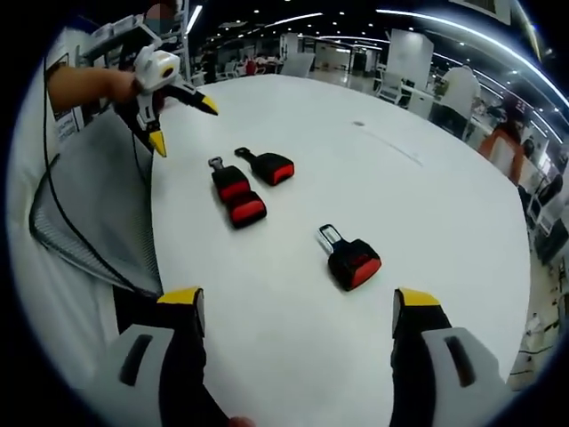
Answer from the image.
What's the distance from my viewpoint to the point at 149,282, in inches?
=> 7.1 in
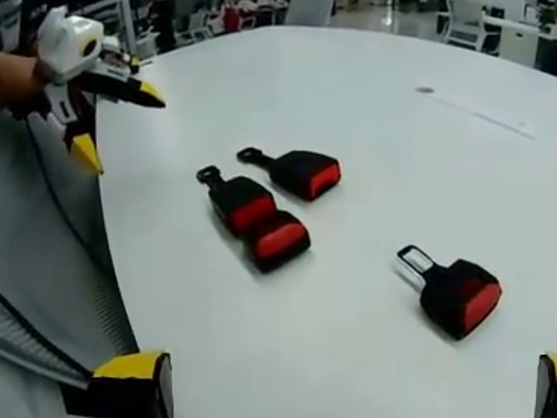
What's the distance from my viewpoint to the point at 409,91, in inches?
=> 25.4 in
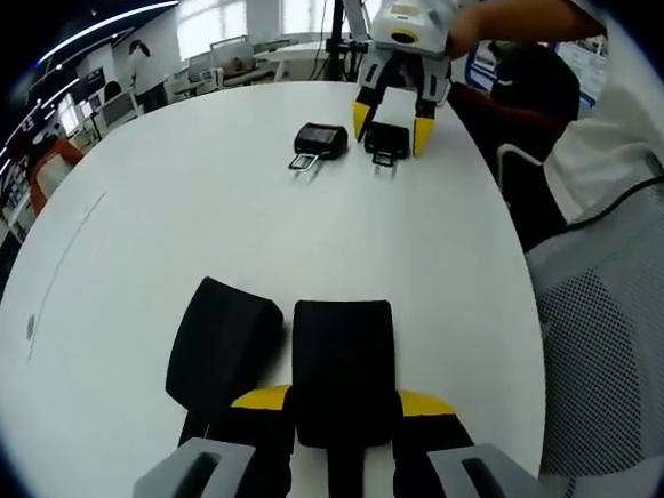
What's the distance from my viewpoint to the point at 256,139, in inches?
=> 11.1 in
